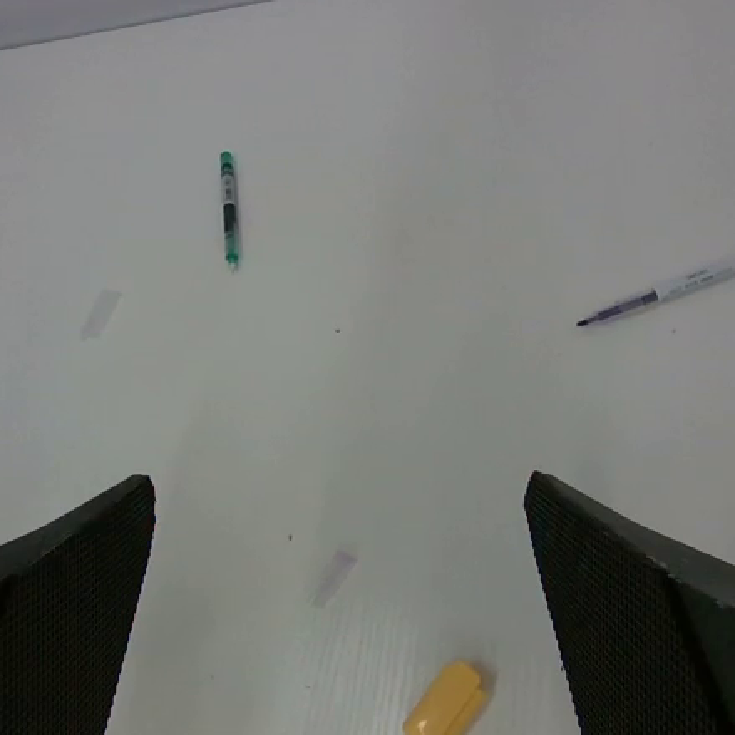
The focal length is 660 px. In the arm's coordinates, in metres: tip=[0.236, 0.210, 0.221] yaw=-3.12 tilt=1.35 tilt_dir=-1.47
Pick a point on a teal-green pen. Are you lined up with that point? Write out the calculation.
Teal-green pen: pixel (231, 223)
Where the gripper would land if lowered vertically: (478, 626)
Gap right in the image ~ -0.155 m
Gap up in the image ~ 0.298 m
Image right, in the arm's axes = (cos(yaw), sin(yaw)) = (cos(-3.12), sin(-3.12)) = (-1.000, -0.022)
Image up, in the arm's axes = (-sin(yaw), cos(yaw)) = (0.022, -1.000)
Move = gap right * image right + gap up * image up = -0.155 * (-1.000, -0.022) + 0.298 * (0.022, -1.000) = (0.162, -0.295) m
Goal = tip + move = (0.236, 0.210) + (0.162, -0.295) = (0.398, -0.085) m
Distance to move = sqrt(0.162**2 + (-0.295)**2) = 0.337 m
Lined up (within 0.02 m)? 0.337 >= 0.02, so no
